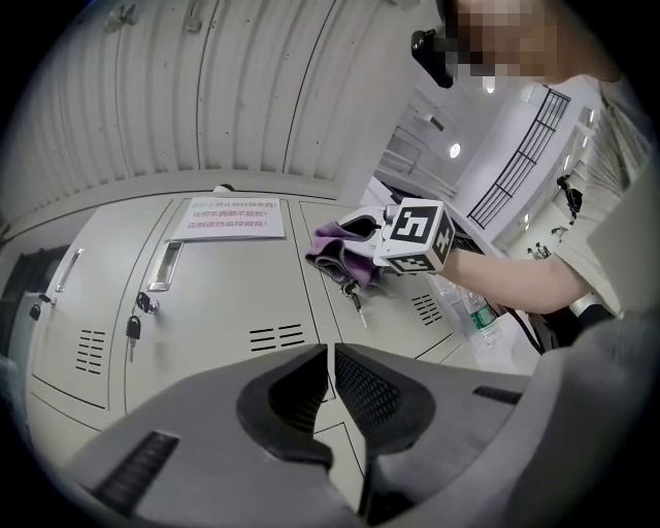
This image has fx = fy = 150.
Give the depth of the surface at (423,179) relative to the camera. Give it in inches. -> about 147.2 in
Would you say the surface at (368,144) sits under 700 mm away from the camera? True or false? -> false
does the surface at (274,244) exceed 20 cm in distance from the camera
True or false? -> true
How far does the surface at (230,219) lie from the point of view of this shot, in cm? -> about 28.2 cm
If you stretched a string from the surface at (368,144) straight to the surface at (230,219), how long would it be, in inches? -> about 50.2 in
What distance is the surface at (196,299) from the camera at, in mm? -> about 173 mm
